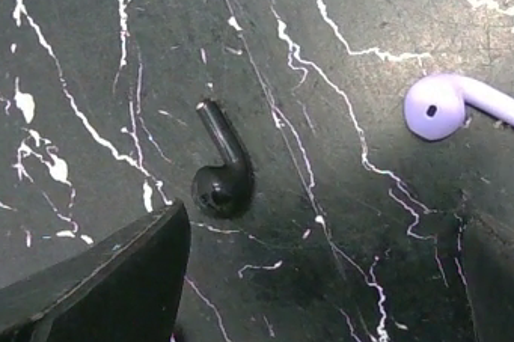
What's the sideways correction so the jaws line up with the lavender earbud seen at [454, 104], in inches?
Right: 1.3in.

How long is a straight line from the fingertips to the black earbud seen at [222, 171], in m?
0.031m.

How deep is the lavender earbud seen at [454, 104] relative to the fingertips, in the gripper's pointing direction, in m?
0.020m.

